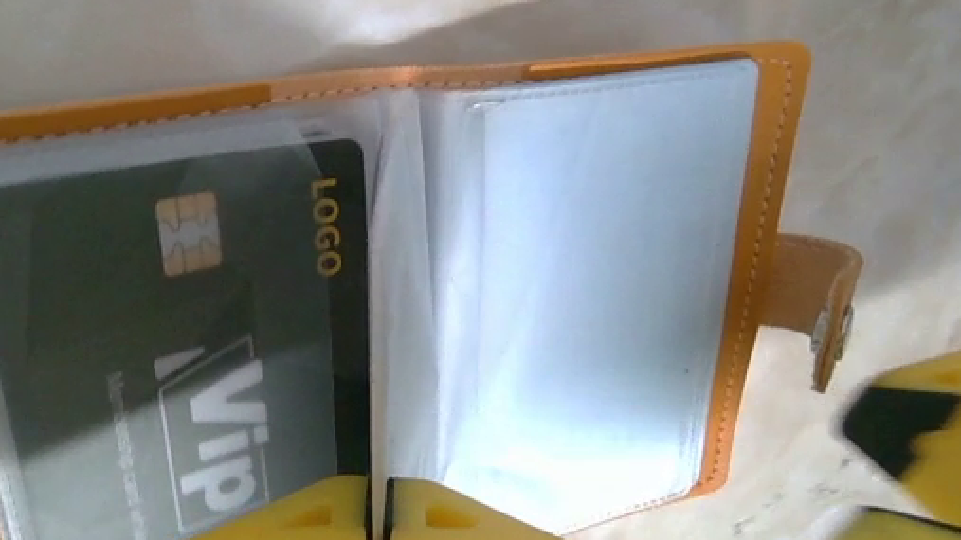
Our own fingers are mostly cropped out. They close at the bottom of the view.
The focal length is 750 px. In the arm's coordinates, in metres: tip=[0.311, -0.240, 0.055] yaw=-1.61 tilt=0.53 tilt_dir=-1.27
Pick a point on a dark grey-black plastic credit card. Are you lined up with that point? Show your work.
Dark grey-black plastic credit card: pixel (160, 372)
Spot straight below the gripper: (287, 411)
Offset right in the picture ~ -0.019 m
Offset up in the picture ~ 0.010 m
Picture right, in the arm's axes = (cos(yaw), sin(yaw)) = (cos(-1.61), sin(-1.61)) = (-0.039, -0.999)
Picture up, in the arm's axes = (-sin(yaw), cos(yaw)) = (0.999, -0.039)
Move = offset right * picture right + offset up * picture up = -0.019 * (-0.039, -0.999) + 0.010 * (0.999, -0.039) = (0.011, 0.019) m
Target = tip + move = (0.311, -0.240) + (0.011, 0.019) = (0.322, -0.221) m
Length of the move = sqrt(0.011**2 + 0.019**2) = 0.022 m
Lined up (within 0.02 m)? 0.022 >= 0.02, so no
